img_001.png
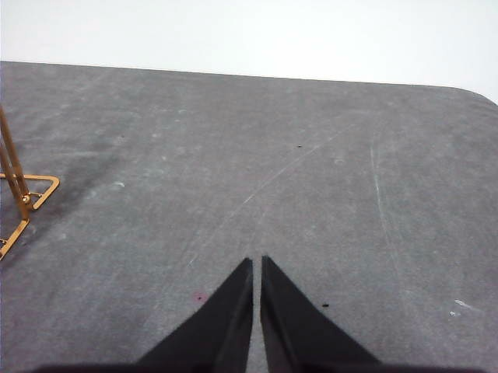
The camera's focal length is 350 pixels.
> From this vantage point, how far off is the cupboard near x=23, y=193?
The picture puts the cupboard near x=23, y=193 at a depth of 11.8 in.
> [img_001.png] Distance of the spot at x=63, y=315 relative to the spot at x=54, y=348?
The distance from the spot at x=54, y=348 to the spot at x=63, y=315 is 0.9 in.
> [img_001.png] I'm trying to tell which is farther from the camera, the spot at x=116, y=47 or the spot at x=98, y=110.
Comparing the spot at x=116, y=47 with the spot at x=98, y=110, the object at greater depth is the spot at x=116, y=47.
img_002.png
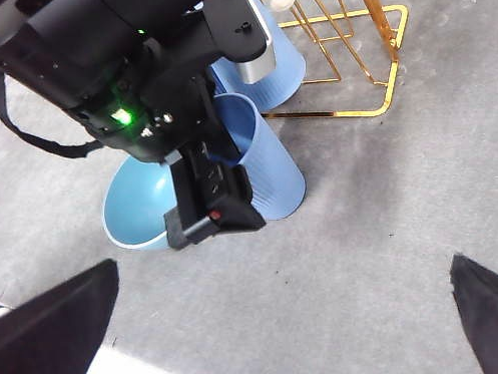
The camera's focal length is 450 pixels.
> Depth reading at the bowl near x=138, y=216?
Measured from the camera, the bowl near x=138, y=216 is 19.0 in away.
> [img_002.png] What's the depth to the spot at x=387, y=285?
The distance between the lens and the spot at x=387, y=285 is 13.3 in.
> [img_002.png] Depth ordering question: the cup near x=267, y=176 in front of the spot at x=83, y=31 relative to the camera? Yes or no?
No
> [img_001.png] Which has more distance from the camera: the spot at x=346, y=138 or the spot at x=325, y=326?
Checking the spot at x=325, y=326 against the spot at x=346, y=138, the farther from the camera turns out to be the spot at x=346, y=138.
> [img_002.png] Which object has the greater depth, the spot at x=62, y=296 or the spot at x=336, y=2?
Of the spot at x=62, y=296 and the spot at x=336, y=2, the one sitting further away is the spot at x=336, y=2.
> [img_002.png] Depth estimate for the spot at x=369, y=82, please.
The distance from the camera to the spot at x=369, y=82 is 16.7 in.
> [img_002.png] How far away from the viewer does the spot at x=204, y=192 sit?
The depth at the spot at x=204, y=192 is 10.7 in.
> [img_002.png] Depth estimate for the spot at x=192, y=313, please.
Along the camera's viewing axis, the spot at x=192, y=313 is 16.8 in out.
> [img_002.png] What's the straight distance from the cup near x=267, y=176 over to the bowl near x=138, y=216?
From the cup near x=267, y=176 to the bowl near x=138, y=216 it is 7.5 in.
